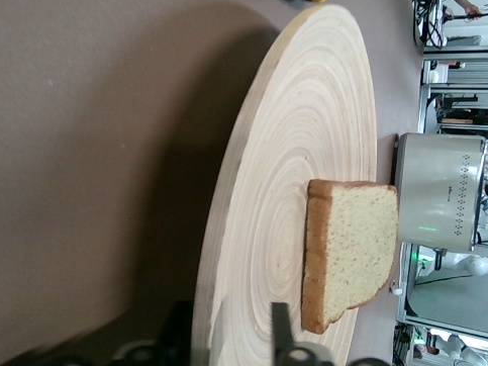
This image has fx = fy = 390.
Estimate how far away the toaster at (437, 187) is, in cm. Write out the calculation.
Real size ~ 24.1 cm
Edge pixels: (433, 248), (442, 135)
Size in pixels = sqrt((442 - 433)**2 + (248 - 135)**2) = 113 px
Depth = focal length * real size / size in pixels = 390 * 24.1 / 113 = 83.2 cm
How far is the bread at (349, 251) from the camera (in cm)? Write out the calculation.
Real size ~ 11.0 cm
Edge pixels: (346, 309), (354, 182)
Size in pixels = sqrt((354 - 346)**2 + (309 - 182)**2) = 127 px
Depth = focal length * real size / size in pixels = 390 * 11.0 / 127 = 33.8 cm
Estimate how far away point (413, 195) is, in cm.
83.1
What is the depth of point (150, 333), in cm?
15.9
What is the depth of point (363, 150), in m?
0.36
